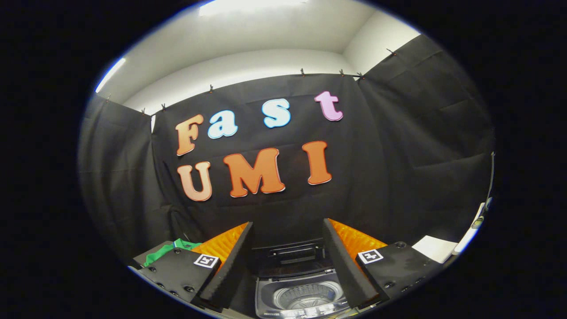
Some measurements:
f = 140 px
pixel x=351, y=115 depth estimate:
100.1cm.
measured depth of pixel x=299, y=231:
90.3cm.
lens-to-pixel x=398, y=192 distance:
83.3cm.
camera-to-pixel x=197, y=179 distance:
92.9cm.
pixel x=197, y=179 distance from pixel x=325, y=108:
116.1cm.
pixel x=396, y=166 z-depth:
85.3cm.
